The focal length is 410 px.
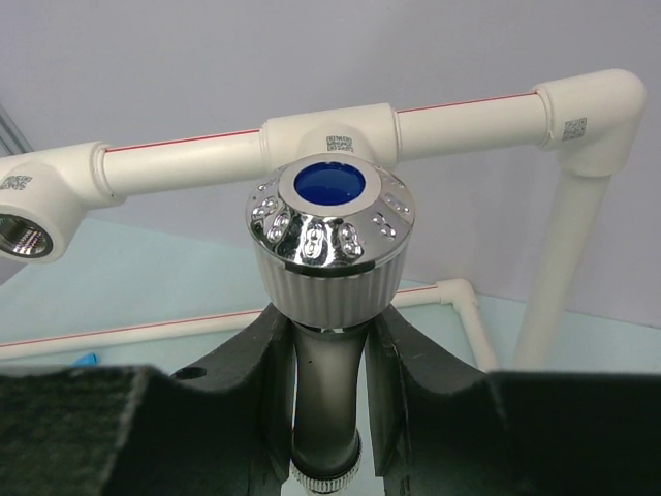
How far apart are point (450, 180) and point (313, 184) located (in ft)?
1.408

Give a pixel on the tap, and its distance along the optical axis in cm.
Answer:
[331,242], 8.2 cm

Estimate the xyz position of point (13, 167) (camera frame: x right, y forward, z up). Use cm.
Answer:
(-16.4, 20.3, 4.2)

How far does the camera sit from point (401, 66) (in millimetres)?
417

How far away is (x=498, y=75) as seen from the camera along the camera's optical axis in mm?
388

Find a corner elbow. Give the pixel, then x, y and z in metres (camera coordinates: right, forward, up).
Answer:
[594,107], at (0.130, 0.201, 0.072)

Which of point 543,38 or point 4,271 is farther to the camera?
point 4,271

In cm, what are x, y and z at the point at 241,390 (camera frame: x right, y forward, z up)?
(-1.4, 6.2, -2.1)

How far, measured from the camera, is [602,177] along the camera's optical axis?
9.14 inches

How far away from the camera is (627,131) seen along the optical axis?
0.689 ft

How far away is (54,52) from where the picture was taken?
1.917ft

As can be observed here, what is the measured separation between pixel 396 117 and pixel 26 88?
745 millimetres

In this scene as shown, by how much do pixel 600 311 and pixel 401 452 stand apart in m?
0.605

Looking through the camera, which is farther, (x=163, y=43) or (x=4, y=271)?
(x=4, y=271)

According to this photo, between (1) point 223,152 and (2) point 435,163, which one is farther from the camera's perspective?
(2) point 435,163

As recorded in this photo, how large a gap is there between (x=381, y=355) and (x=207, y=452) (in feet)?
0.156

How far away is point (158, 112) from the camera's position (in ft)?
1.928

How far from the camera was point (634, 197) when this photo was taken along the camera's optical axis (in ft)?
1.391

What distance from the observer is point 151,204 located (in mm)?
756
